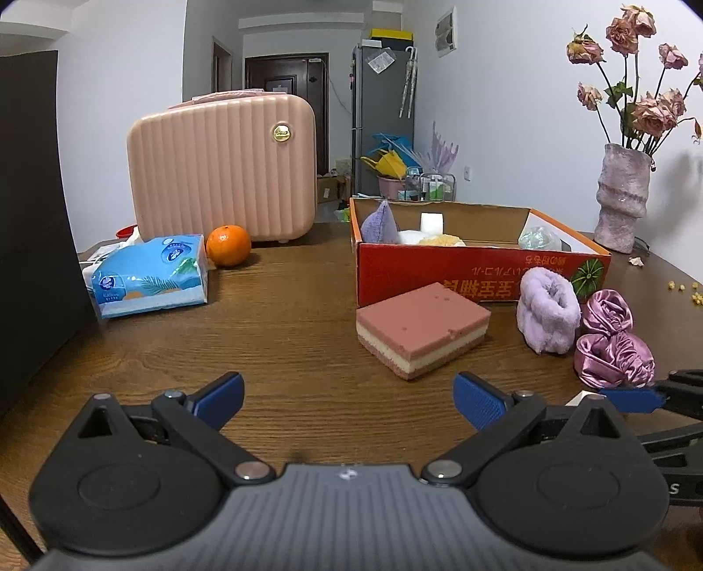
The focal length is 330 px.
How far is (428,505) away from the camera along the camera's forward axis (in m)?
0.048

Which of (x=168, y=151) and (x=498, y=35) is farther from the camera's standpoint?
(x=498, y=35)

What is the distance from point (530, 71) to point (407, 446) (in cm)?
151.6

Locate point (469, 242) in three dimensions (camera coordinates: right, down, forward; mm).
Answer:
(203, -88, 531)

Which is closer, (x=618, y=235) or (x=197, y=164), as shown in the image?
(x=197, y=164)

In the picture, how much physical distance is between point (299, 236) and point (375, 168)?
2.372 metres

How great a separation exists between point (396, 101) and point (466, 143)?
4.042 feet

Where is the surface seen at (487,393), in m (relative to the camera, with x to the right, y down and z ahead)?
(0.049, 0.036, 0.107)

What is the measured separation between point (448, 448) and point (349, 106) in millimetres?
4749

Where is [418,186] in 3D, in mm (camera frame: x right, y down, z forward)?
(444, -690, 2016)

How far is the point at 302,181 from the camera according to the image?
0.458m

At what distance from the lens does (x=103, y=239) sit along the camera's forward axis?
94.53 inches

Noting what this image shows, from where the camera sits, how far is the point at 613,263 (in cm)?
48.8

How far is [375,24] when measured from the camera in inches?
107.23

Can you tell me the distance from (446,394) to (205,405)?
0.586 feet

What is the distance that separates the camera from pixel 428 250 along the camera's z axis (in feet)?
1.002

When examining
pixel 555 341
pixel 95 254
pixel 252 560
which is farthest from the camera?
pixel 95 254

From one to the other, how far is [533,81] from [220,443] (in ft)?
5.062

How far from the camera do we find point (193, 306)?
13.34 inches

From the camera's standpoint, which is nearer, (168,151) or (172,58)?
(168,151)

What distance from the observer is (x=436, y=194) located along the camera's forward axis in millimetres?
1916

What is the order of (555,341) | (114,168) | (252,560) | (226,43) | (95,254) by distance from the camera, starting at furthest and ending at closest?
(226,43) > (114,168) > (95,254) > (555,341) > (252,560)

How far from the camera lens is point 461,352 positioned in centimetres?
26.5
